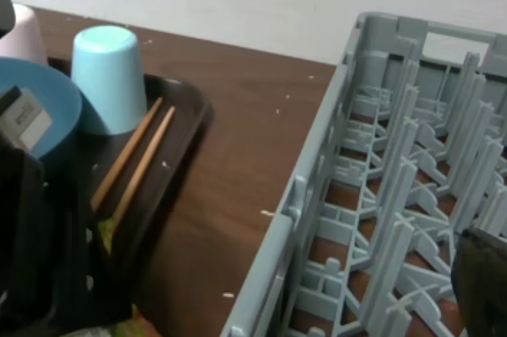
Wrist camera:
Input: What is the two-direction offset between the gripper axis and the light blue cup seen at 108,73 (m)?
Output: Left: 0.097 metres, down: 0.076 metres.
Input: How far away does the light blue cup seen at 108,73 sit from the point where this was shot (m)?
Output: Approximately 0.406 metres.
